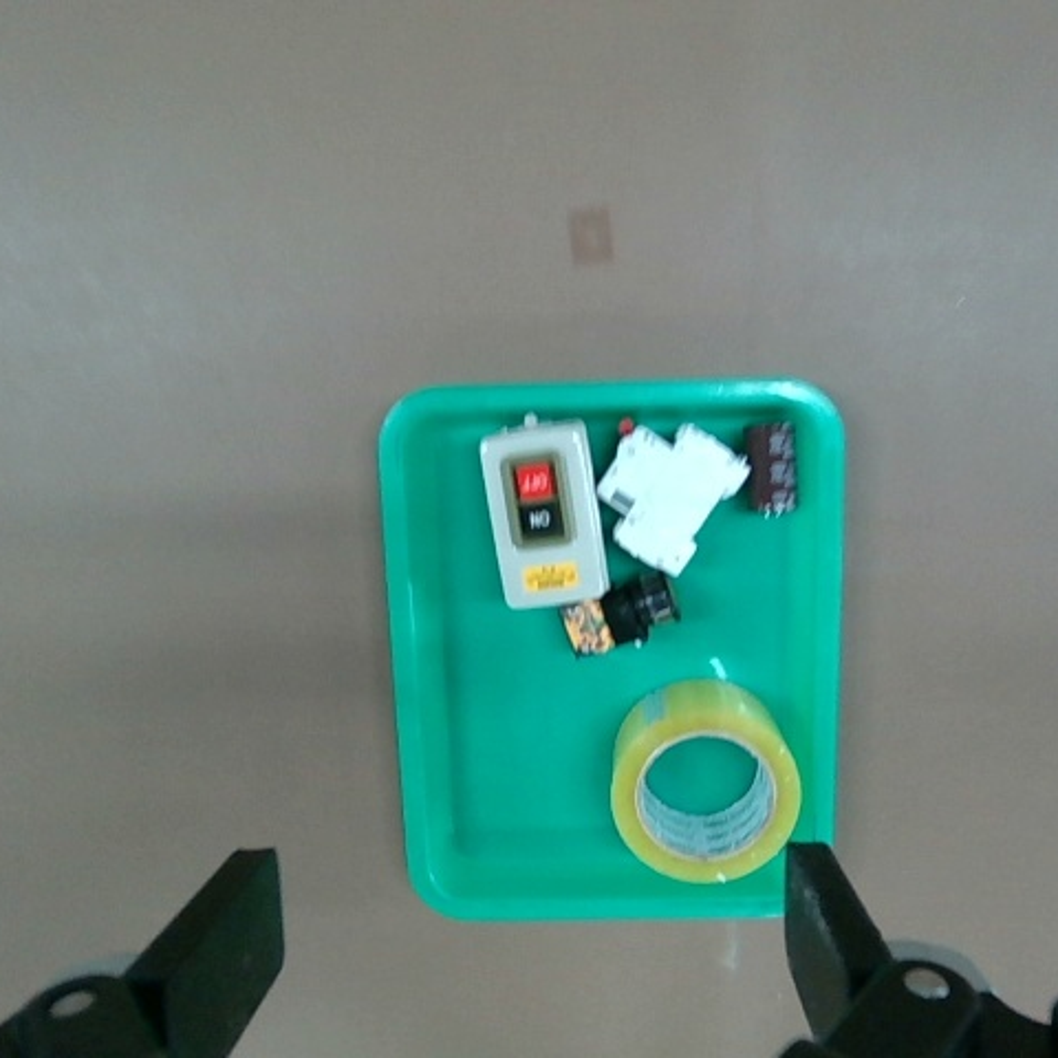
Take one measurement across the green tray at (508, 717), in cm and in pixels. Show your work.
True size ~ 32.9 cm
Opposite edges: (610, 383), (617, 914)
Apparent size = sqrt((617 - 610)**2 + (914 - 383)**2) = 531 px
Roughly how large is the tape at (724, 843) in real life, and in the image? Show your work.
True size ~ 11.9 cm
Opposite edges: (706, 679), (706, 882)
Apparent size = 882 - 679 = 203 px
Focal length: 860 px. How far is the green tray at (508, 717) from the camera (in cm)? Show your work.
Distance from the camera = focal length * true size / apparent size = 860 * 32.9 / 531 = 53.3 cm
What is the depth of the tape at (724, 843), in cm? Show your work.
Distance from the camera = focal length * true size / apparent size = 860 * 11.9 / 203 = 50.4 cm
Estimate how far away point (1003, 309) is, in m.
0.487
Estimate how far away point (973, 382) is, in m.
0.495
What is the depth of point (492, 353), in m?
0.500
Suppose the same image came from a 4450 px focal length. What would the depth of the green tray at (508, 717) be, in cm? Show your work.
Distance from the camera = focal length * true size / apparent size = 4450 * 32.9 / 531 = 275.7 cm
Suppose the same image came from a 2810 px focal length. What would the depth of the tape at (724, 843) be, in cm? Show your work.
Distance from the camera = focal length * true size / apparent size = 2810 * 11.9 / 203 = 164.7 cm
